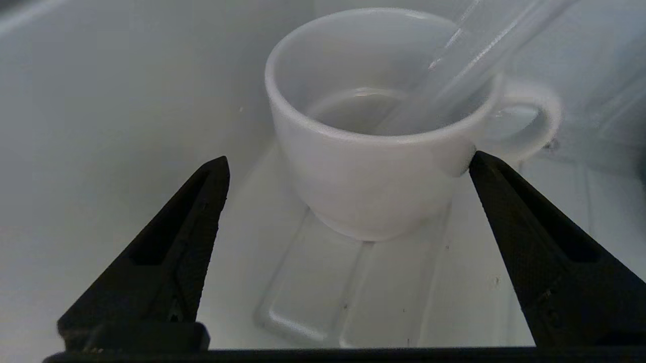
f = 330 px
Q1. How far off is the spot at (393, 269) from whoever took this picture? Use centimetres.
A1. 14.6 centimetres

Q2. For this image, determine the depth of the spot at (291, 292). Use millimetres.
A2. 145 millimetres

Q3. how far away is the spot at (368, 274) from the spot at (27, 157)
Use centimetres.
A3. 14.1 centimetres

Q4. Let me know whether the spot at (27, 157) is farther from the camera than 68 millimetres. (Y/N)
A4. Y

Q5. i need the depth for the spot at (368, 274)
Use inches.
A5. 5.8 inches

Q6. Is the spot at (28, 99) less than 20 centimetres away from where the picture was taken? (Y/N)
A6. Y

